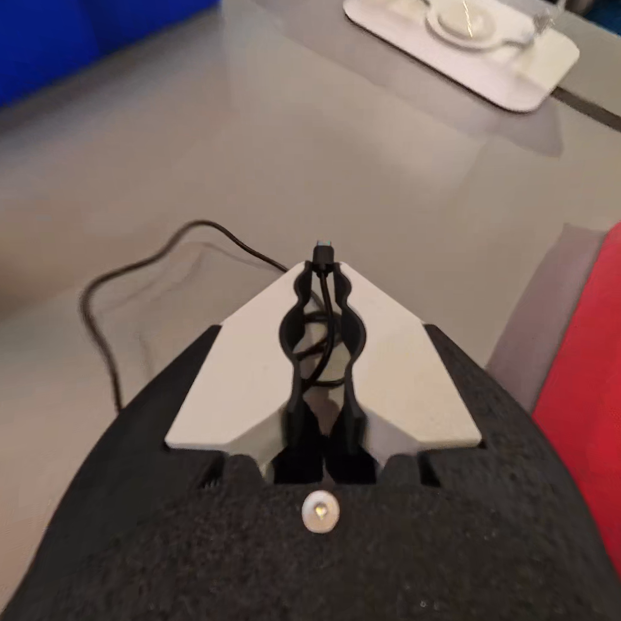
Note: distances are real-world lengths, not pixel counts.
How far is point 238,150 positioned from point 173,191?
2.32 inches

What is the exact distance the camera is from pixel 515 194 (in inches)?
9.29

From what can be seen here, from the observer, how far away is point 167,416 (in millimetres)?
72

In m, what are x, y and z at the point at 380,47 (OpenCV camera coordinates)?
(0.070, -0.262, 0.295)

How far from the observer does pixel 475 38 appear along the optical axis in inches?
11.59

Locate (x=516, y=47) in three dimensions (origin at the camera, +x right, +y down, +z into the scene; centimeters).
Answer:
(21.7, -27.7, 30.4)

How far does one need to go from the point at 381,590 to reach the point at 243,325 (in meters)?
0.069

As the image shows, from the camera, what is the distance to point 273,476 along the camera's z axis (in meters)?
0.158

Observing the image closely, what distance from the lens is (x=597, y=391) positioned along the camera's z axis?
0.440 feet

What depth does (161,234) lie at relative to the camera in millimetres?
204

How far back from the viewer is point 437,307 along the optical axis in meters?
0.197

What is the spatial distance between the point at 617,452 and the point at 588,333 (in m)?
0.086

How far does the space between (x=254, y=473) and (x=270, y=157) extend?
0.229 metres

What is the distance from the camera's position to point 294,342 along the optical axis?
0.106 metres

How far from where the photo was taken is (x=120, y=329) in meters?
0.180

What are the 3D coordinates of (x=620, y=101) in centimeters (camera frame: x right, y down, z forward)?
(31.3, -21.1, 28.9)

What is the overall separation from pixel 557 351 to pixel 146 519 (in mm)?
228

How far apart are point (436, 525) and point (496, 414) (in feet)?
0.101
